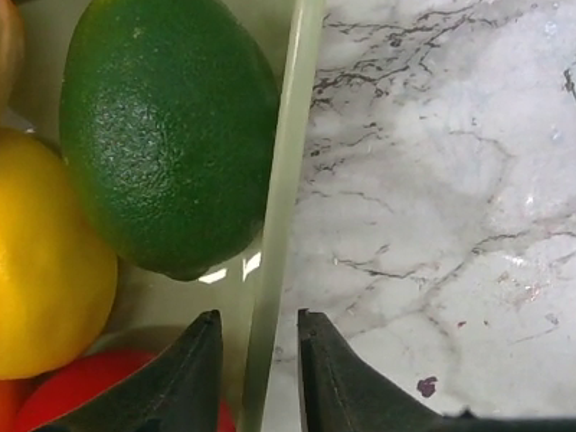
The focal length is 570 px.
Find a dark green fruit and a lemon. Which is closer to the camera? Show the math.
Dark green fruit: at (170, 90), depth ≈ 13.5 cm
Lemon: at (7, 277), depth ≈ 16.4 cm
Depths: 13.5 < 16.4
Closer to the camera: dark green fruit
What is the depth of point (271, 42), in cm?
18.0
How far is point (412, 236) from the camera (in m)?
0.204
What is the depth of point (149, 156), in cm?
13.9
